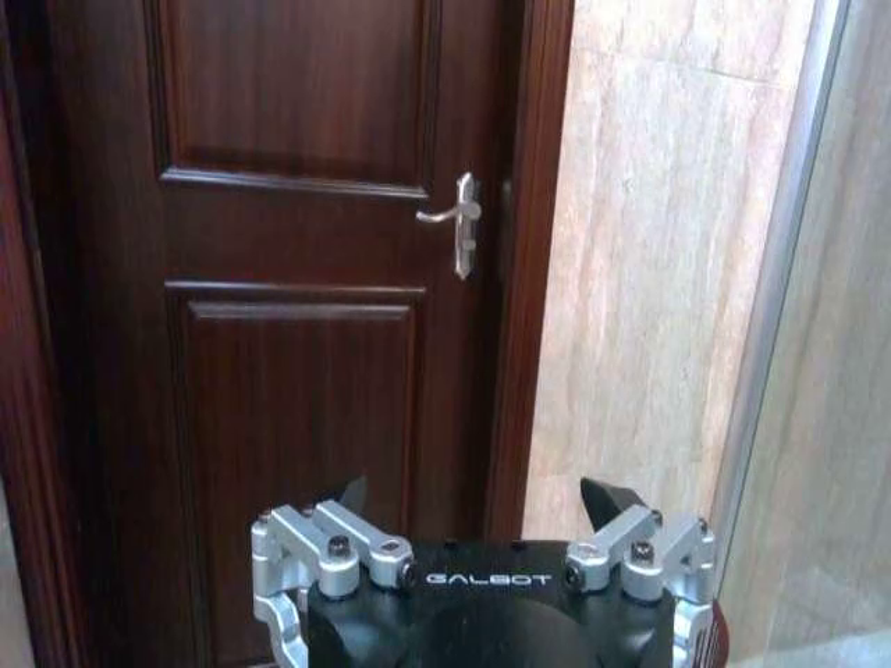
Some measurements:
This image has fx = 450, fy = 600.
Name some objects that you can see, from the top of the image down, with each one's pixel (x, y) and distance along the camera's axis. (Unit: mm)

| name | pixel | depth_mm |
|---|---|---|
| silver door handle | [467, 213] | 817 |
| dark brown wooden door | [284, 217] | 782 |

